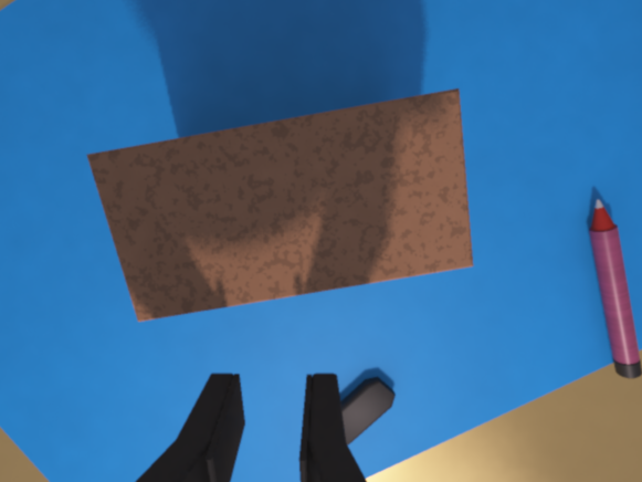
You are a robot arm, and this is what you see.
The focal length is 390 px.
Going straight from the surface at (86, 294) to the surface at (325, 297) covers 124 millimetres.
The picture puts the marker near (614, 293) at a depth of 194 millimetres.
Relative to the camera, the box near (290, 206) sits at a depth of 111 millimetres.
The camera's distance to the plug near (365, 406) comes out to 211 millimetres.
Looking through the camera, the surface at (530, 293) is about 205 millimetres away.
